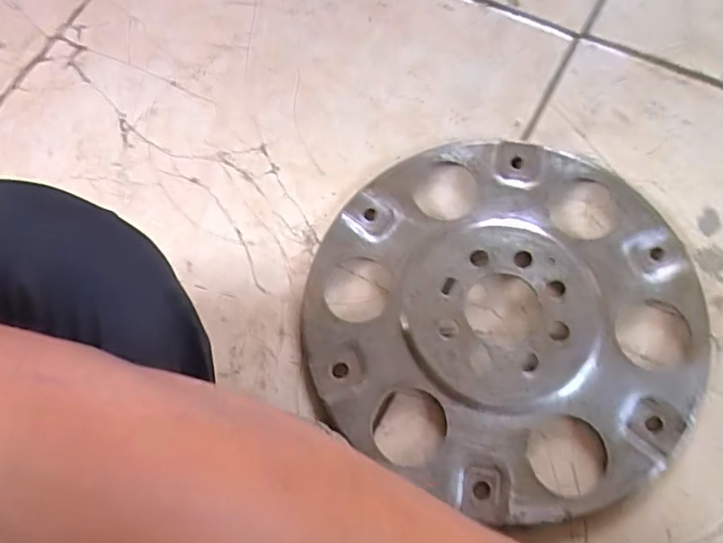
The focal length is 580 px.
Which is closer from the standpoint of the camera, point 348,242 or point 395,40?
point 348,242

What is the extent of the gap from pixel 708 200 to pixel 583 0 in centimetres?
21.9

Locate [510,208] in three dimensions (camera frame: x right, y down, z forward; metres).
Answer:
(0.106, -0.045, 0.410)

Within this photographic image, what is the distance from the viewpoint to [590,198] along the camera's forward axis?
0.41 m

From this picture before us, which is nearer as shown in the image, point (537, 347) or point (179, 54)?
point (537, 347)

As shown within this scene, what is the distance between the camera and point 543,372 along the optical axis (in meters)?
0.37

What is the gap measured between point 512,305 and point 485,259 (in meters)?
0.04

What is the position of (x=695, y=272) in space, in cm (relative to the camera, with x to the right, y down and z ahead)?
(22.6, 0.1, 38.6)

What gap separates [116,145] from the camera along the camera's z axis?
467mm

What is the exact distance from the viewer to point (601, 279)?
38.8cm

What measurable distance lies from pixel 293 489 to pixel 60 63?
467 millimetres

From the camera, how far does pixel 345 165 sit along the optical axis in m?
0.45

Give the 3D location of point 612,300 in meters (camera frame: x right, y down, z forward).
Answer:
(0.169, 0.019, 0.384)

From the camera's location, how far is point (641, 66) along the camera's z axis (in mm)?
449

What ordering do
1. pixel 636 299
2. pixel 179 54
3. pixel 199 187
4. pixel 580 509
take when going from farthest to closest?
pixel 179 54 > pixel 199 187 > pixel 636 299 > pixel 580 509

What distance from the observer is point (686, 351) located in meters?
0.37

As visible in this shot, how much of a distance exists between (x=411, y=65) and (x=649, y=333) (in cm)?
26.9

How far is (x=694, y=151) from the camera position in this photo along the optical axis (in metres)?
0.42

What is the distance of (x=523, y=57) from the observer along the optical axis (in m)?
0.46

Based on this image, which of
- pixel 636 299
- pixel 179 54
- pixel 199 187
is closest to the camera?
pixel 636 299

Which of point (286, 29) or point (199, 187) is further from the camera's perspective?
point (286, 29)

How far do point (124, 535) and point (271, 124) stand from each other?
363 mm

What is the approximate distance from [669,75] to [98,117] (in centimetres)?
45.5
